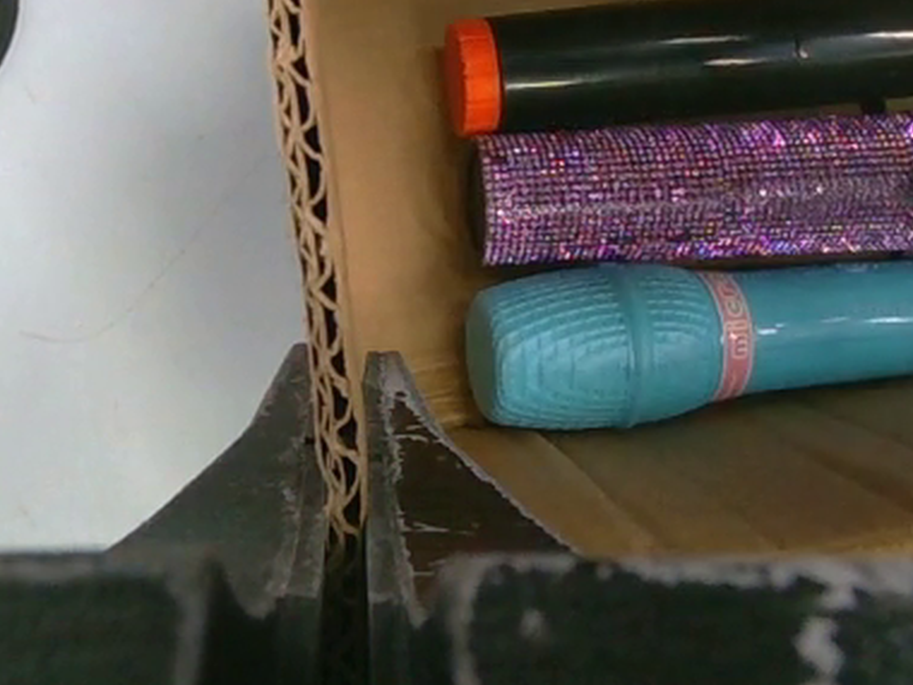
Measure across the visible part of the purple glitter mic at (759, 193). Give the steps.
Physical span ≈ 3.7 cm
Edges: (757, 121), (762, 258)
Span in pixels = √((762 − 757)² + (258 − 121)²) = 137 px
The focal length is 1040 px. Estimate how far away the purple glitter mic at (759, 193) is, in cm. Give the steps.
Depth = focal length × physical span ÷ span in pixels = 1040 × 3.7 ÷ 137 = 28.1 cm
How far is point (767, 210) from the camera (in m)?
0.277
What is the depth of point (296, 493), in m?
0.090
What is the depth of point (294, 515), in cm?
8.5
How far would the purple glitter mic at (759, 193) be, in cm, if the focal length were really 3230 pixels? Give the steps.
Depth = focal length × physical span ÷ span in pixels = 3230 × 3.7 ÷ 137 = 87.2 cm
